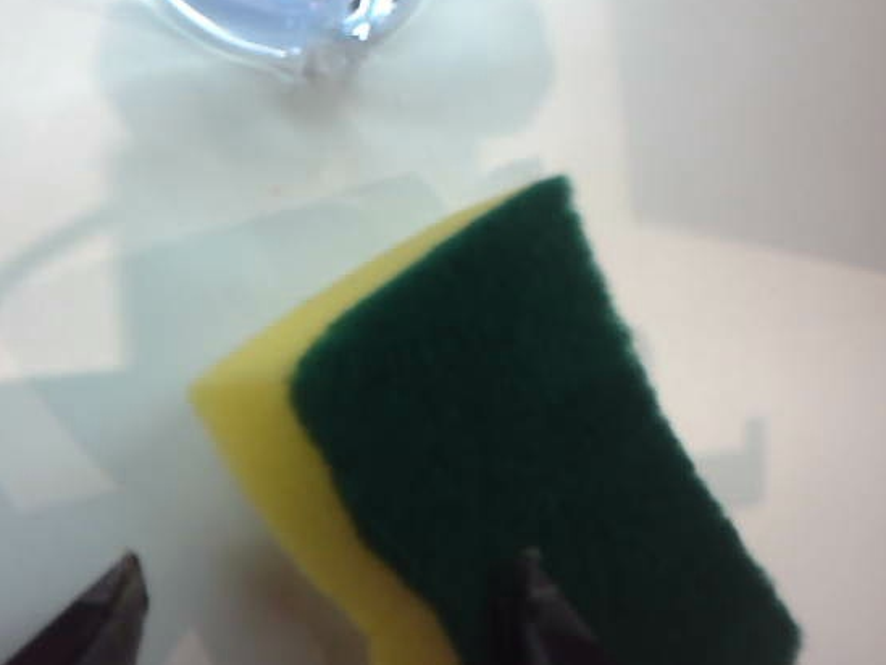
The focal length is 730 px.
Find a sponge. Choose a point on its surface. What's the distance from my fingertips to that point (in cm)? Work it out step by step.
Where the fingertips would meet: pixel (326, 583), depth: about 9.5 cm
Sponge: pixel (451, 415), depth: about 13.2 cm
Forward = object depth - fingertip depth = 13.2 - 9.5 = 3.7 cm
Right of the fingertips: about 1.9 cm
Down from the fingertips: about -1.5 cm
Total distance = sqrt(forward^2 + right^2 + down^2) = sqrt(3.7^2 + 1.9^2 + (-1.5)^2) = 4.4 cm
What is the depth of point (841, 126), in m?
0.173
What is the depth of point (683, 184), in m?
0.162
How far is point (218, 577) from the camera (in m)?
0.136
